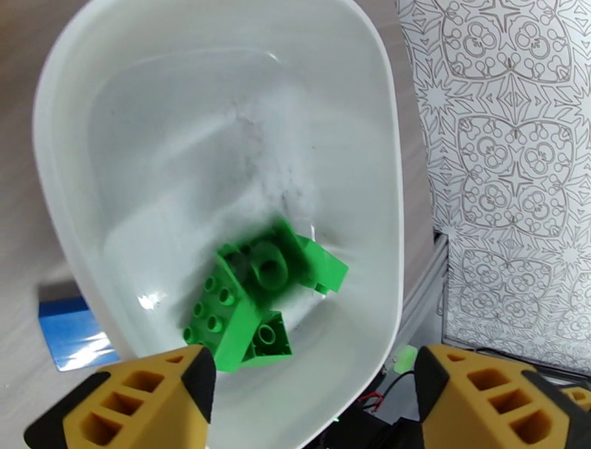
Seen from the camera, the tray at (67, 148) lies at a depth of 10.0 centimetres.
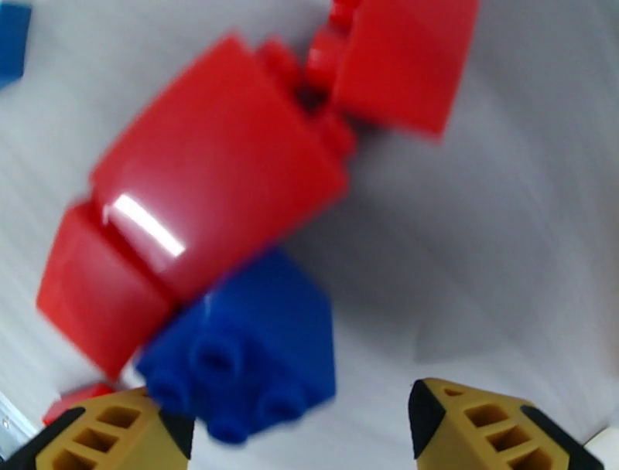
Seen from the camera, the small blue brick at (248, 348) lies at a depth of 5.2 centimetres.
